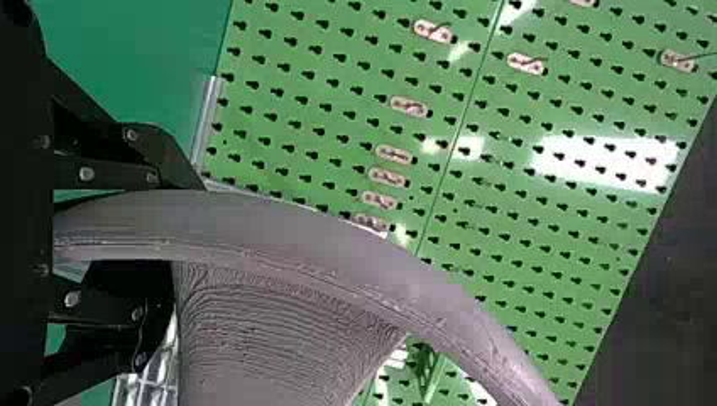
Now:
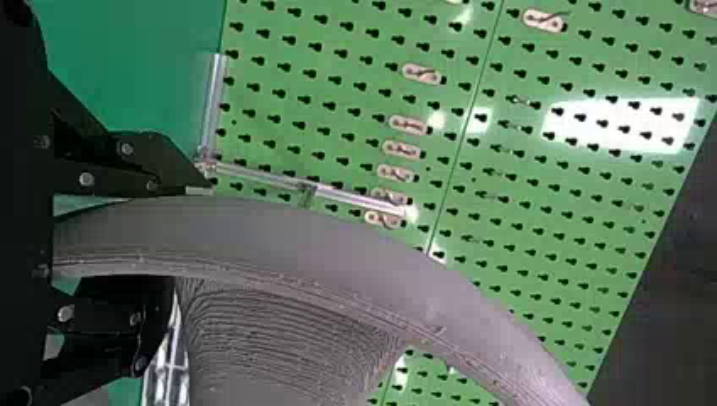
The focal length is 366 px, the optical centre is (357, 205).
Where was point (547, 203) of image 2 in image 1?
[526, 237]
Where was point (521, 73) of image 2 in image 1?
[504, 111]
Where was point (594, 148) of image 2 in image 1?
[572, 186]
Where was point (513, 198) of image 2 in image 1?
[493, 230]
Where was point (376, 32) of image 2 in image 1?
[367, 65]
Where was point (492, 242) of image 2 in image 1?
[472, 272]
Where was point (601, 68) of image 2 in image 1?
[579, 111]
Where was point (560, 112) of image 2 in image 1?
[540, 150]
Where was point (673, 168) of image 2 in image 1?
[647, 209]
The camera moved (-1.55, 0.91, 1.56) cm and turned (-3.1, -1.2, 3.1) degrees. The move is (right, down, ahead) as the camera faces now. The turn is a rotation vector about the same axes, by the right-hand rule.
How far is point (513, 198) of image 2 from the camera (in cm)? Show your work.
In image 1: (493, 230)
Lens distortion: small
With the camera's turn undone = (493, 230) rotated by (3.1, 1.2, -3.1) degrees = (502, 203)
Parallax in x = 502 - 513 = -11 px
Pixels from centre = 502 - 357 = 145 px
Depth = (focal length * move right - pixels from centre * move ahead) / parallax = (366 * (-1.55) - 145 * 1.56) / (-11) = (-567.3 - 226.2) / (-11) = -793.5 / (-11) = 72.1 cm
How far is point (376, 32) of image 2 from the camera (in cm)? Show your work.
In image 1: (367, 65)
Lens distortion: small
With the camera's turn undone = (367, 65) rotated by (3.1, 1.2, -3.1) degrees = (367, 41)
Parallax in x = 367 - 376 = -9 px, too small to triangulate
Estimated depth ~ 66.7 cm
